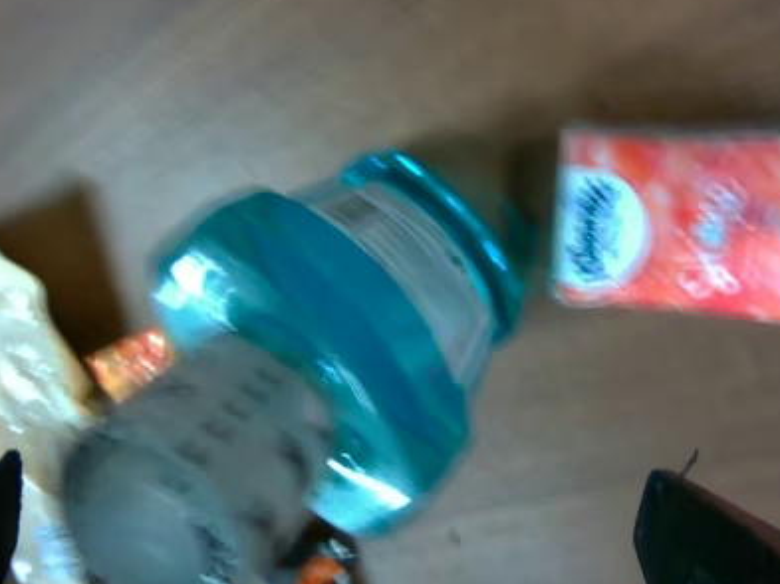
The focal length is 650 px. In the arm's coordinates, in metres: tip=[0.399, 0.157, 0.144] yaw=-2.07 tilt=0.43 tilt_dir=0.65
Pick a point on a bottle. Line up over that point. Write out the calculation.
Bottle: at (354, 275)
Where the gripper would land: (325, 498)
Offset right in the image ≈ -0.010 m (measured in the arm's xy plane; from this camera angle, the point appears right of the landing spot)
Offset up in the image ≈ 0.023 m
Image right, in the arm's axes = (cos(yaw), sin(yaw)) = (cos(-2.07), sin(-2.07)) = (-0.479, -0.878)
Image up, in the arm's axes = (-sin(yaw), cos(yaw)) = (0.878, -0.479)
Move = offset right × image right + offset up × image up = -0.010 × (-0.479, -0.878) + 0.023 × (0.878, -0.479) = (0.025, -0.002) m
Target = tip + move = (0.399, 0.157) + (0.025, -0.002) = (0.424, 0.155) m
Distance to move = √(0.025² + (-0.002)²) = 0.025 m
Lined up before moving (within 0.02 m)? 0.025 ≥ 0.02, so no
